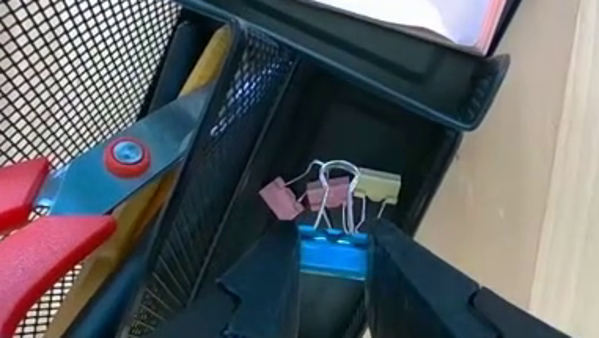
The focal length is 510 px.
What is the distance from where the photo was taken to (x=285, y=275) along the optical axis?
0.08 meters

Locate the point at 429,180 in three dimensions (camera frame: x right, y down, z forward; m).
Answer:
(0.042, 0.004, 0.168)

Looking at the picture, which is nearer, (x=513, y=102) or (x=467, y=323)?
(x=467, y=323)

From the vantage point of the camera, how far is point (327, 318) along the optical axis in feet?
0.58

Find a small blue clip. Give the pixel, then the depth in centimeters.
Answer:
(330,255), 10.0 centimeters

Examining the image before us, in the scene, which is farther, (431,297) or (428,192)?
(428,192)

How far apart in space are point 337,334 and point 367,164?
2.35 inches

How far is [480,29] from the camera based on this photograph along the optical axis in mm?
155

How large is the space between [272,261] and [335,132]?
0.10 meters

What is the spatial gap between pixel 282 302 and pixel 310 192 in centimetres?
10.3

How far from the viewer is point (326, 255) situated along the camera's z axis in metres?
0.10

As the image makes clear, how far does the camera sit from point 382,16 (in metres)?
0.17

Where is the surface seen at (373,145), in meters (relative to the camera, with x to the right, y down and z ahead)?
(0.025, -0.008, 0.178)

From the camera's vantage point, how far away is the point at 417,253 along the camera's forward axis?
88 millimetres

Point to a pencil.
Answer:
(189,82)

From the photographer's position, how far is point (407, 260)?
0.09 metres

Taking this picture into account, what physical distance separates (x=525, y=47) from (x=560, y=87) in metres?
0.02

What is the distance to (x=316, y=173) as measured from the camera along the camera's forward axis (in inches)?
7.02
